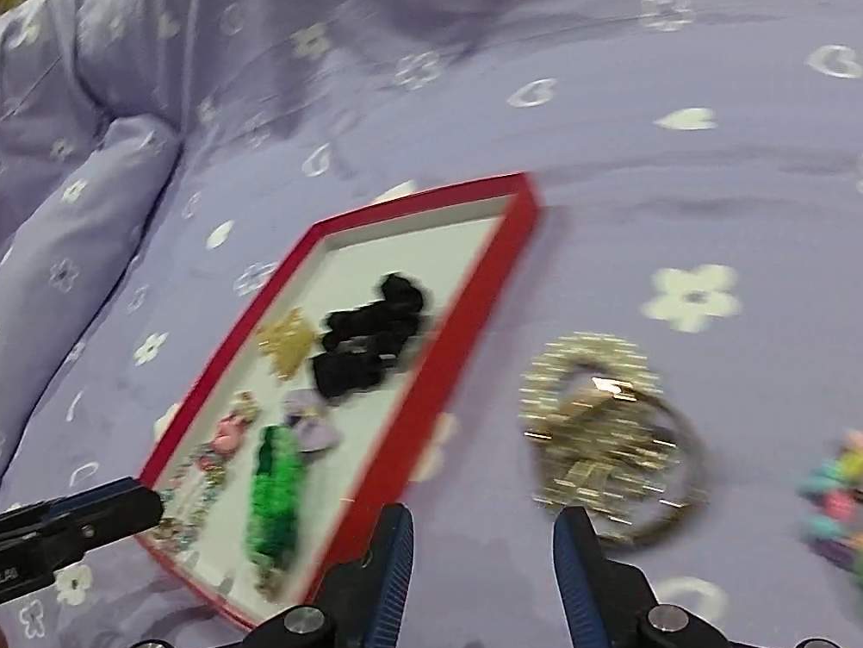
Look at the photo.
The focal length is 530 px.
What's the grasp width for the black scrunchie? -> 0.080 metres
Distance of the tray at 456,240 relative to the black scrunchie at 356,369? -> 0.118 metres
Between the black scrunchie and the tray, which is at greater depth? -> the tray
